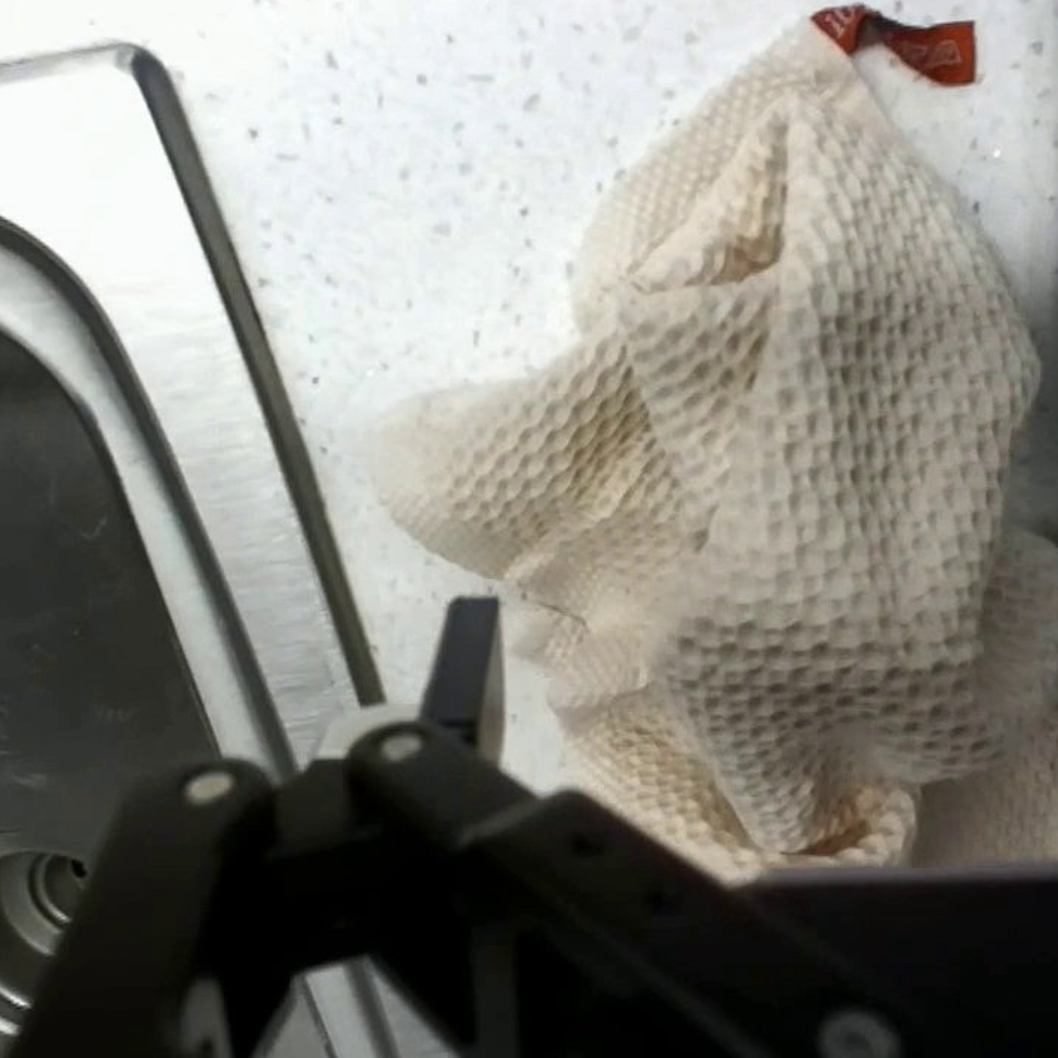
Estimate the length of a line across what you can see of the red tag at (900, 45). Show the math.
Actual span ≈ 3.3 cm
Edge pixels: (827, 35), (976, 56)
Span in pixels = √((976 − 827)² + (56 − 35)²) = 150 px
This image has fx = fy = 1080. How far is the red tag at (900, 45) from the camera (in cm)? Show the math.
Distance = focal length × actual span / span in pixels = 1080 × 3.3 / 150 = 23.8 cm
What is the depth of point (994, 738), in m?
0.199
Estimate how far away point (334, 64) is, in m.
0.240
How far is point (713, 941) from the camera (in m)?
0.080
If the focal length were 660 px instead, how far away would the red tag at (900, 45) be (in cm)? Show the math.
Distance = focal length × actual span / span in pixels = 660 × 3.3 / 150 = 14.5 cm
